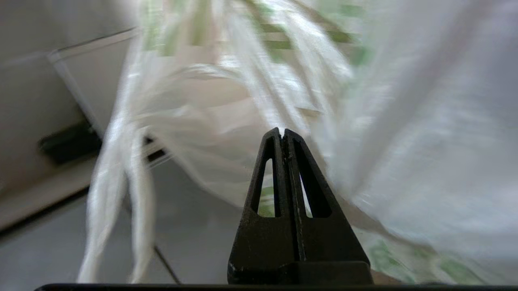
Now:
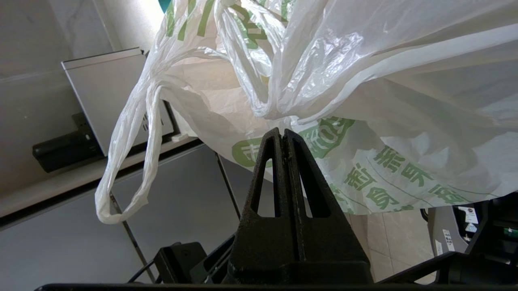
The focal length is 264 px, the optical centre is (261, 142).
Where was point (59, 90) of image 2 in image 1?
[54, 78]
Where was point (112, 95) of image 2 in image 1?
[112, 84]
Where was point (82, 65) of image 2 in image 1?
[75, 53]
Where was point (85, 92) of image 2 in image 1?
[82, 83]
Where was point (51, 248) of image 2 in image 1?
[68, 250]
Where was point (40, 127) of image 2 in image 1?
[44, 119]
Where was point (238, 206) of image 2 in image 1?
hidden
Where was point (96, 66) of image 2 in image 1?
[91, 53]
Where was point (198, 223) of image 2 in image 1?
[213, 213]
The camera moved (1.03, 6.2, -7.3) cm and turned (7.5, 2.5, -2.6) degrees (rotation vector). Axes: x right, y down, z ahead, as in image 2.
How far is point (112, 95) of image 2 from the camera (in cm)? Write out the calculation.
Match in image 1: (112, 84)
Lens distortion: small
With the camera's turn undone = (112, 84) rotated by (-7.5, -2.5, 2.6) degrees = (102, 111)
Disparity in y = 111 - 95 = 16 px
Pixels from centre = 111 - 142 = -31 px
Depth = (focal length * move down - pixels from centre * move ahead) / disparity = (264 * 6.2 - (-31) * (-7.3)) / 16 = (1636.8 - 226.3) / 16 = 1410.5 / 16 = 88.2 cm
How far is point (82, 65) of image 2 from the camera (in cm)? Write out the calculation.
Match in image 1: (75, 53)
Lens distortion: small
With the camera's turn undone = (75, 53) rotated by (-7.5, -2.5, 2.6) degrees = (68, 79)
Disparity in x = 68 - 82 = -14 px
Pixels from centre = 68 - 261 = -193 px
Depth = (focal length * move right - pixels from centre * move ahead) / disparity = (264 * 1.03 - (-193) * (-7.3)) / (-14) = (271.92 - 1408.9) / (-14) = -1136.98 / (-14) = 81.2 cm
